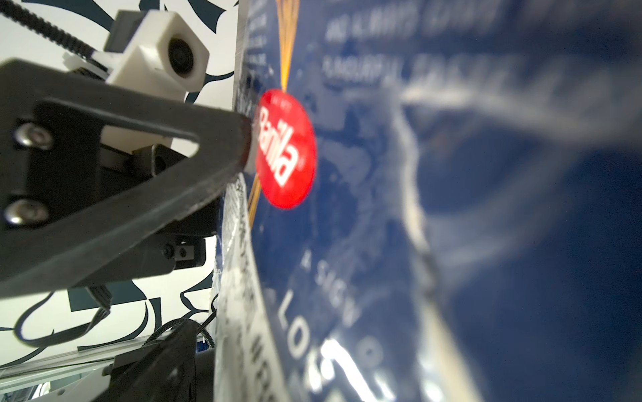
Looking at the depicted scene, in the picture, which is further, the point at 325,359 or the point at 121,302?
the point at 121,302

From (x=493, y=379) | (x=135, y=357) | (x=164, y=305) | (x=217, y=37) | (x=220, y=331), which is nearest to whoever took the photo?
(x=493, y=379)

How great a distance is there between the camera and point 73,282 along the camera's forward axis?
0.07 metres

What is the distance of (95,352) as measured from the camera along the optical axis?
51.8 cm

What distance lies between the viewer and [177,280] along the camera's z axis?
57.3 cm

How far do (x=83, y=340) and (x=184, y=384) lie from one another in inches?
26.76

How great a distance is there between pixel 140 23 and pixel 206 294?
62.7 cm

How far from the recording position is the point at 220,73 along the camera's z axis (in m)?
0.46

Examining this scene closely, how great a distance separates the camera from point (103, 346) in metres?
0.53

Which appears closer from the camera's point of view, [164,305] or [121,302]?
[121,302]

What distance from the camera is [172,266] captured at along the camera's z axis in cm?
13.4

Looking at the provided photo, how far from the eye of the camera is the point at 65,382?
501mm

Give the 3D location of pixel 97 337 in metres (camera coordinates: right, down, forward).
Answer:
(-0.500, 0.295, 0.526)

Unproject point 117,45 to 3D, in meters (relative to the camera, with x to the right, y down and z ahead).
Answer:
(-0.109, -0.083, 0.127)

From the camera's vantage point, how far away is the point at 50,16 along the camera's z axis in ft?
1.08

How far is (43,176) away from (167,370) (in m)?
0.07

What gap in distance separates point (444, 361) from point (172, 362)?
85mm
